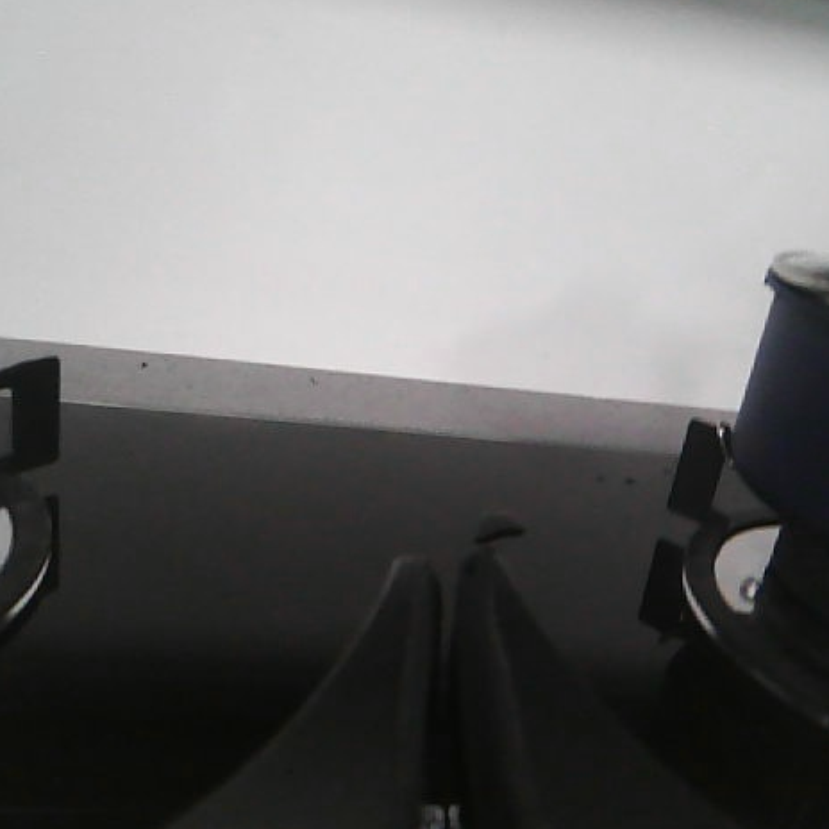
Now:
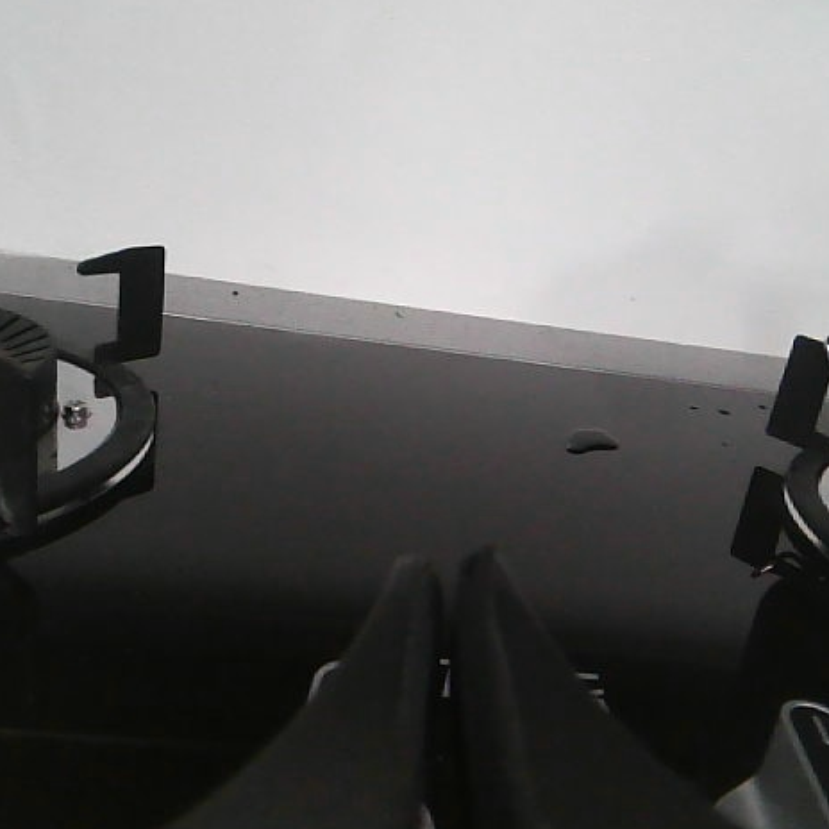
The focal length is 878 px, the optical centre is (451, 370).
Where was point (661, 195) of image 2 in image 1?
[569, 256]
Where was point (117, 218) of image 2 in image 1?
[17, 294]
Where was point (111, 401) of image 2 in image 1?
[7, 517]
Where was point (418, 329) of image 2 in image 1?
[333, 398]
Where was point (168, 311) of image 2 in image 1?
[71, 400]
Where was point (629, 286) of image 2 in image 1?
[541, 344]
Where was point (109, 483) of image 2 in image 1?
[8, 616]
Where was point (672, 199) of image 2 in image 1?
[579, 260]
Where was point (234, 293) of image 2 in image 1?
[143, 365]
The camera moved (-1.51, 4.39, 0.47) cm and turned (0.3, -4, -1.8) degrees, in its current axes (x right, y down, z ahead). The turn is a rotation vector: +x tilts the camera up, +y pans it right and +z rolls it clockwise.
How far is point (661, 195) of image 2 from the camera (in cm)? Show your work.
Match in image 1: (569, 256)
Lens distortion: small
Without the rotation = (569, 256) rotated by (-0.3, 4, 1.8) degrees = (636, 264)
Shift in y = 264 - 195 = 69 px
Pixels from centre = 264 - 370 = -106 px
Depth = (focal length * move down - pixels from centre * move ahead) / shift = (878 * 4.39 - (-106) * 0.47) / 69 = (3854.42 - (-49.82)) / 69 = 3904.24 / 69 = 56.6 cm
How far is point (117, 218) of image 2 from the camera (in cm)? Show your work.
Match in image 1: (17, 294)
Lens distortion: small
Without the rotation = (17, 294) rotated by (-0.3, 4, 1.8) degrees = (93, 289)
Shift in y = 289 - 218 = 71 px
Pixels from centre = 289 - 370 = -81 px
Depth = (focal length * move down - pixels from centre * move ahead) / shift = (878 * 4.39 - (-81) * 0.47) / 71 = (3854.42 - (-38.07)) / 71 = 3892.49 / 71 = 54.8 cm
